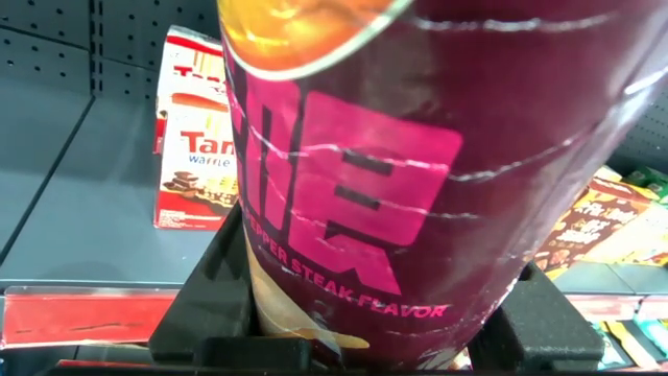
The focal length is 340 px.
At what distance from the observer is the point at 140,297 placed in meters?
0.252

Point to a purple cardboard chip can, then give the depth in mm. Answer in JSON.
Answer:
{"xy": [419, 157], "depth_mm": 43}

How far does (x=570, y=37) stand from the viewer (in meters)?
0.035

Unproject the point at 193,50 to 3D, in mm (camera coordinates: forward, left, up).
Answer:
(307, 124, 123)

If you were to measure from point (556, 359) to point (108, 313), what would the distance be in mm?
278

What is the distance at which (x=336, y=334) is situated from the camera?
0.228ft

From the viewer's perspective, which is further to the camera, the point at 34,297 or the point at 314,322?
the point at 34,297

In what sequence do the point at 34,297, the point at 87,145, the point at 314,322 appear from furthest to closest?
the point at 87,145, the point at 34,297, the point at 314,322

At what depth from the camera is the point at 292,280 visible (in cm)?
6.5

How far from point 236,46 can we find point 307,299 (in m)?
0.046

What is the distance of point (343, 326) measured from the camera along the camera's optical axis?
2.64 inches

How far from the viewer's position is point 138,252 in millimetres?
276

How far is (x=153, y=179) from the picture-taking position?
33.9cm

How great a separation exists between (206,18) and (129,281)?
0.964ft

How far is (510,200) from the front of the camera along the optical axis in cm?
4.7

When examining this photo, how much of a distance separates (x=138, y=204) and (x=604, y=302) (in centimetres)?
61.8

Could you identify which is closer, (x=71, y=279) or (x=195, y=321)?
(x=195, y=321)

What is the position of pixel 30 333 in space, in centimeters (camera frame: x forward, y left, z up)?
(23.0, 20.2, -9.9)
